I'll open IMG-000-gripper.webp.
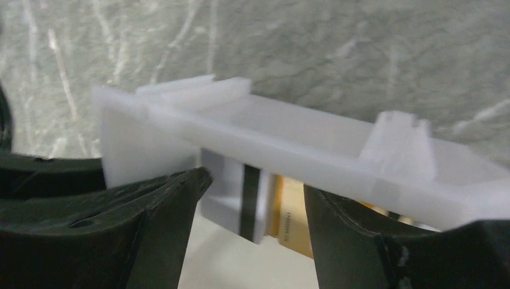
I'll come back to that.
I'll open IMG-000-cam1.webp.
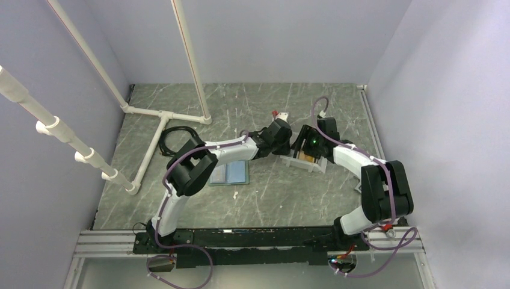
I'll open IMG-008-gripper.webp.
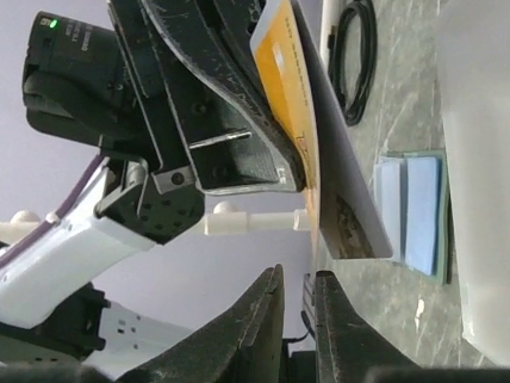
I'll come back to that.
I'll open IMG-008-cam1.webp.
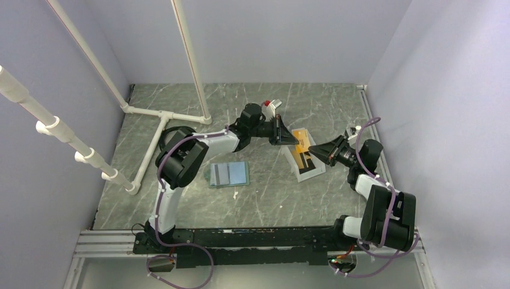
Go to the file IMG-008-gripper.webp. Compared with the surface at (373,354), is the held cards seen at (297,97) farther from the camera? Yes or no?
yes
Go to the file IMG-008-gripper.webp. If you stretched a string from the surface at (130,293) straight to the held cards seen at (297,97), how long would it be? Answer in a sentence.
The surface at (130,293) and the held cards seen at (297,97) sit about 85.5 cm from each other.
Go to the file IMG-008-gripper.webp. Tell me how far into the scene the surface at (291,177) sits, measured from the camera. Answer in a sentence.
The distance from the camera to the surface at (291,177) is 17.9 cm.
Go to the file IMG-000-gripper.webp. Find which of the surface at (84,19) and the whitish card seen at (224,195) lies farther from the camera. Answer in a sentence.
As for the surface at (84,19) and the whitish card seen at (224,195), the farther away is the surface at (84,19).
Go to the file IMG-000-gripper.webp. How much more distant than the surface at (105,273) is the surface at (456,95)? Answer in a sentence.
The front-to-back separation from the surface at (105,273) back to the surface at (456,95) is 7.0 cm.
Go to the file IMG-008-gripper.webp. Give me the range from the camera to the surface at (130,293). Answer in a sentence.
The scene depth at the surface at (130,293) is 95.8 cm.
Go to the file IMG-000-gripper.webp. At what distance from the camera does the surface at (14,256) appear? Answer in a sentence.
The estimated depth of the surface at (14,256) from the camera is 4.3 cm.
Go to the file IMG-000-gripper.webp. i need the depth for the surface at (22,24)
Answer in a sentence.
The distance from the camera to the surface at (22,24) comes out to 30.1 cm.
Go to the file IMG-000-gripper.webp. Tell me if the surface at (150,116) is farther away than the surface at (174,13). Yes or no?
no
